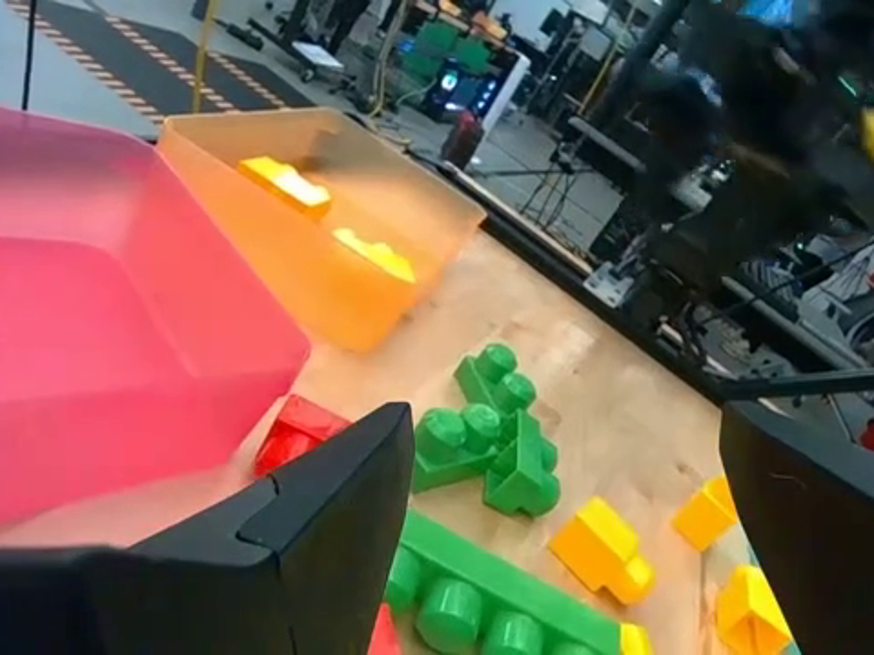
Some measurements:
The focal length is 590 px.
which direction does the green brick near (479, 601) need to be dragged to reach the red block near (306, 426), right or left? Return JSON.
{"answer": "left"}
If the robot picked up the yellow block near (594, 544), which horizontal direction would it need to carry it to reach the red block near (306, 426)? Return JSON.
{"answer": "left"}
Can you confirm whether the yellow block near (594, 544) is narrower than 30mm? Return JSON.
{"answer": false}
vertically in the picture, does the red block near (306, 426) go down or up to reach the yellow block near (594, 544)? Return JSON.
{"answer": "down"}
